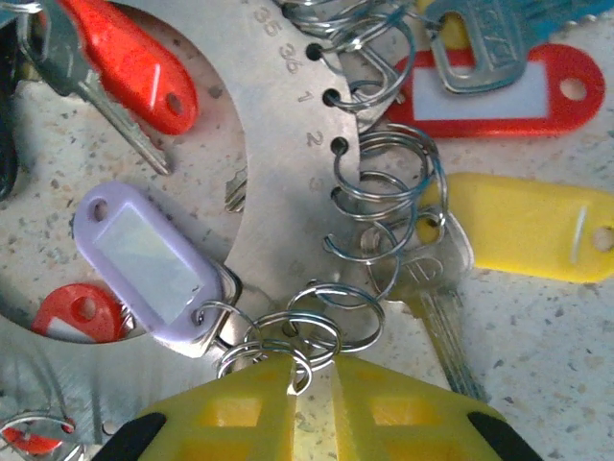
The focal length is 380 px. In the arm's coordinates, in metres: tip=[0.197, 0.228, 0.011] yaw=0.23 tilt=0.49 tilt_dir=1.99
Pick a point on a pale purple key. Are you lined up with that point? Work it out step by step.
Pale purple key: pixel (148, 263)
Going straight down, the gripper lands at: (314, 374)
Offset right in the image ≈ -0.041 m
Offset up in the image ≈ 0.027 m
Image right, in the arm's axes = (cos(yaw), sin(yaw)) = (cos(0.23), sin(0.23)) = (0.974, 0.228)
Image up, in the arm's axes = (-sin(yaw), cos(yaw)) = (-0.228, 0.974)
Move = offset right * image right + offset up * image up = -0.041 * (0.974, 0.228) + 0.027 * (-0.228, 0.974) = (-0.046, 0.017) m
Target = tip + move = (0.197, 0.228) + (-0.046, 0.017) = (0.151, 0.245) m
Length of the move = sqrt((-0.046)^2 + 0.017^2) = 0.049 m
Lined up (within 0.02 m)? 0.049 >= 0.02, so no
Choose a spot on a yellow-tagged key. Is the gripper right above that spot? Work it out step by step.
Yellow-tagged key: pixel (530, 228)
Going straight down, the gripper lands at: (314, 374)
Offset right in the image ≈ 0.051 m
Offset up in the image ≈ 0.035 m
Image right, in the arm's axes = (cos(yaw), sin(yaw)) = (cos(0.23), sin(0.23)) = (0.974, 0.228)
Image up, in the arm's axes = (-sin(yaw), cos(yaw)) = (-0.228, 0.974)
Move = offset right * image right + offset up * image up = 0.051 * (0.974, 0.228) + 0.035 * (-0.228, 0.974) = (0.042, 0.046) m
Target = tip + move = (0.197, 0.228) + (0.042, 0.046) = (0.239, 0.274) m
Length of the move = sqrt(0.042^2 + 0.046^2) = 0.062 m
Lined up (within 0.02 m)? 0.062 >= 0.02, so no
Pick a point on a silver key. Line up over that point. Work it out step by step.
Silver key: pixel (62, 66)
Going straight down, the gripper lands at: (314, 374)
Offset right in the image ≈ -0.063 m
Offset up in the image ≈ 0.077 m
Image right, in the arm's axes = (cos(yaw), sin(yaw)) = (cos(0.23), sin(0.23)) = (0.974, 0.228)
Image up, in the arm's axes = (-sin(yaw), cos(yaw)) = (-0.228, 0.974)
Move = offset right * image right + offset up * image up = -0.063 * (0.974, 0.228) + 0.077 * (-0.228, 0.974) = (-0.079, 0.061) m
Target = tip + move = (0.197, 0.228) + (-0.079, 0.061) = (0.118, 0.289) m
Length of the move = sqrt((-0.079)^2 + 0.061^2) = 0.100 m
Already lined up (within 0.02 m)? 0.100 >= 0.02, so no
